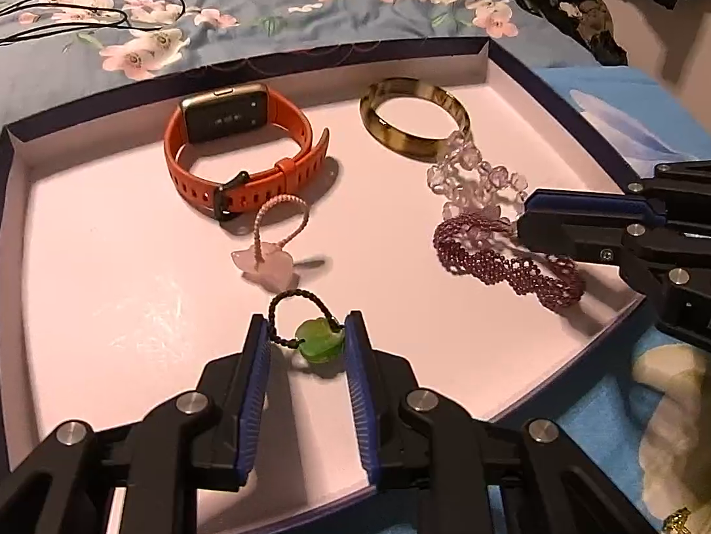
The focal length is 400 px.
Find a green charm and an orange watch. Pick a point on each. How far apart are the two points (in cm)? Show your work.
Green charm: at (319, 343), depth ≈ 12.3 cm
Orange watch: at (238, 109), depth ≈ 18.3 cm
Difference in the image plane ≈ 9.7 cm
Depth difference = 18.3 - 12.3 = 6.0 cm
Distance = sqrt(difference in the image plane^2 + depth difference^2) = sqrt(9.7^2 + 6.0^2) = 11.4 cm
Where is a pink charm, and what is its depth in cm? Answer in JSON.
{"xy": [268, 266], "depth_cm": 14.2}
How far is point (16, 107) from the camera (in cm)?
30.3
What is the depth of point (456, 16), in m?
0.592
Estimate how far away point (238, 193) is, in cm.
15.3
